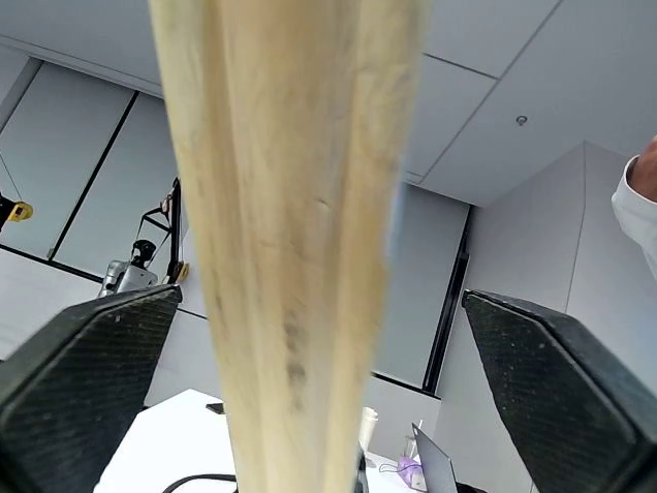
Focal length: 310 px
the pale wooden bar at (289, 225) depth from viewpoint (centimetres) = 7.9
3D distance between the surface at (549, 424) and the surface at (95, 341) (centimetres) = 9.1
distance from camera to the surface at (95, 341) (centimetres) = 6.2
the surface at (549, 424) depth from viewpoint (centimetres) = 5.9
